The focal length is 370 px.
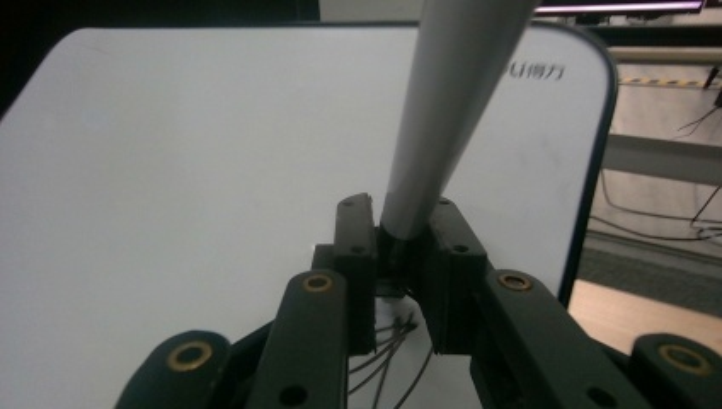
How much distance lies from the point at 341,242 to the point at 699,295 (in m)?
1.624

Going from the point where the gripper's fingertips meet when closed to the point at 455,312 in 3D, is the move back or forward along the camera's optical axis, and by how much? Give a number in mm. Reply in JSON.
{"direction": "back", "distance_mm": 36}

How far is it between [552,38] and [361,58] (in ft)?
0.255

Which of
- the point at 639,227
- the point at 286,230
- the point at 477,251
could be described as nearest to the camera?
the point at 477,251

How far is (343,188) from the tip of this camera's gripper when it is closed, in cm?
3.8

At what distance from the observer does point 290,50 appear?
19.1 cm

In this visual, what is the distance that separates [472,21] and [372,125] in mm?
112

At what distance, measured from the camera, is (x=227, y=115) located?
18.9 cm

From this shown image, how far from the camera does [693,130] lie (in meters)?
1.563

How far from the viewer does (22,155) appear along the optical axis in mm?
255

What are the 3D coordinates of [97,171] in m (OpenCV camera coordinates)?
(-0.153, -0.019, 0.214)

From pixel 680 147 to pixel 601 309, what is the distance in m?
1.368

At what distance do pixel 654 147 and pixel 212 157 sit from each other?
1.640m

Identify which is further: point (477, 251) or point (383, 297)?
point (383, 297)

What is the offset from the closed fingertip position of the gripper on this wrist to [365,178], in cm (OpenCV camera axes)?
(-0.7, -1.7, 3.0)

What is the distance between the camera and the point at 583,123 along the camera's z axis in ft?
0.388

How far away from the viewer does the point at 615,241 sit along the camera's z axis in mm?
1475

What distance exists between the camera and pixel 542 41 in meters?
0.136

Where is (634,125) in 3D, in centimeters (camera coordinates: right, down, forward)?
(122.5, -35.2, 164.1)

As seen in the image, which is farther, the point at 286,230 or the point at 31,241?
the point at 31,241

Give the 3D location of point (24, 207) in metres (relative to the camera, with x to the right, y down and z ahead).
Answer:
(-0.207, 0.002, 0.227)

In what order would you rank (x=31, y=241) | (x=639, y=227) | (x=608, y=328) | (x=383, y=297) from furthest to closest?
(x=639, y=227) > (x=608, y=328) > (x=31, y=241) > (x=383, y=297)

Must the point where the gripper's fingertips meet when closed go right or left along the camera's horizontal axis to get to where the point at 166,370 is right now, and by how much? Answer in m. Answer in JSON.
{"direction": "left", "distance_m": 0.037}

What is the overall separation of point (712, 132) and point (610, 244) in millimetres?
668

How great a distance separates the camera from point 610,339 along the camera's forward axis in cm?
30.4

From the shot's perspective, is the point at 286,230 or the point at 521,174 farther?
the point at 286,230

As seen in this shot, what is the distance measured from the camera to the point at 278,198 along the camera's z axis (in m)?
0.155
